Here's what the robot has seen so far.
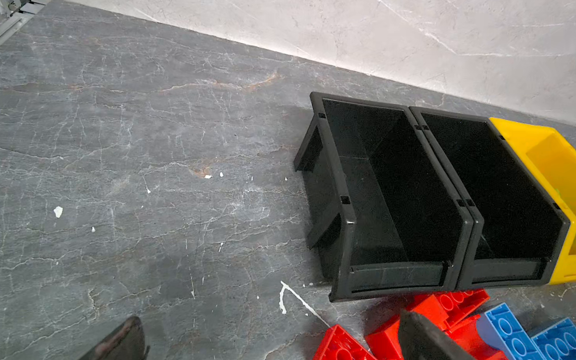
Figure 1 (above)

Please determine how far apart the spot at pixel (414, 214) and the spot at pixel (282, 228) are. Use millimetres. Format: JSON {"result_mm": 138}
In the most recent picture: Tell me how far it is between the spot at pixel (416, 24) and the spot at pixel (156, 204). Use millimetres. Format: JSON {"result_mm": 503}
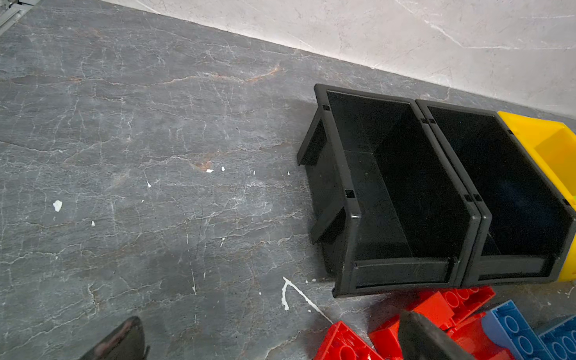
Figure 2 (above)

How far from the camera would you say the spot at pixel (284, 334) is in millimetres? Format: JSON {"result_mm": 207}
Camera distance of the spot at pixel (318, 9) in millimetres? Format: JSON {"result_mm": 450}
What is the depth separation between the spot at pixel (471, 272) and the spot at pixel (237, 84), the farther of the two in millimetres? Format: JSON {"result_mm": 131}
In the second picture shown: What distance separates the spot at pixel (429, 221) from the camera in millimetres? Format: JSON {"result_mm": 262}
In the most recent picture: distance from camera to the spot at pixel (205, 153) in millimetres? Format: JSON {"result_mm": 285}
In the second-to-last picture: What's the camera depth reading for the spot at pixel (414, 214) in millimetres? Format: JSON {"result_mm": 279}
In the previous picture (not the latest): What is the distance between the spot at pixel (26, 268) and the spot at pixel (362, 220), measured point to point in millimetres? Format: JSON {"result_mm": 301}
